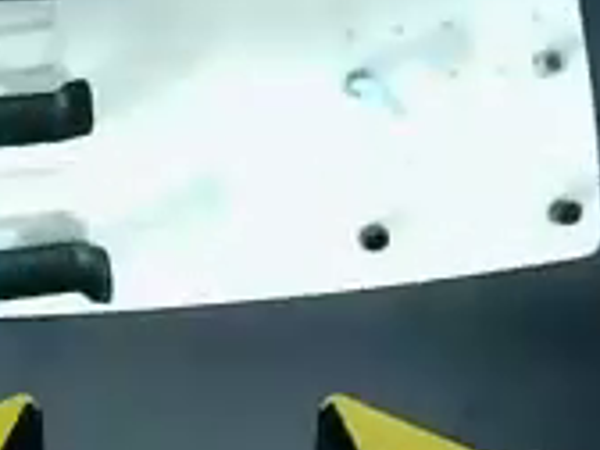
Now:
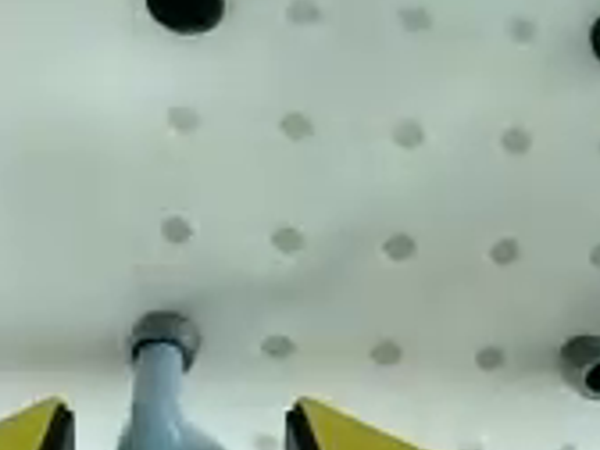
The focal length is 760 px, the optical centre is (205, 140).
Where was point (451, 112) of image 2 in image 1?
out of view
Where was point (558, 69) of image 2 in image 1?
out of view
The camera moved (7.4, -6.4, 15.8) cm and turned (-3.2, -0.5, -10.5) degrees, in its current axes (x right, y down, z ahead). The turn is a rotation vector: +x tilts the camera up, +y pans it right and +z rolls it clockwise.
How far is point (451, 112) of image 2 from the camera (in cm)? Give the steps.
In image 1: out of view, so can't triangulate
Depth by eye: about 12.9 cm
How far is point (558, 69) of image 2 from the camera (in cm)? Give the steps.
In image 1: out of view, so can't triangulate
Depth by eye: about 12.6 cm
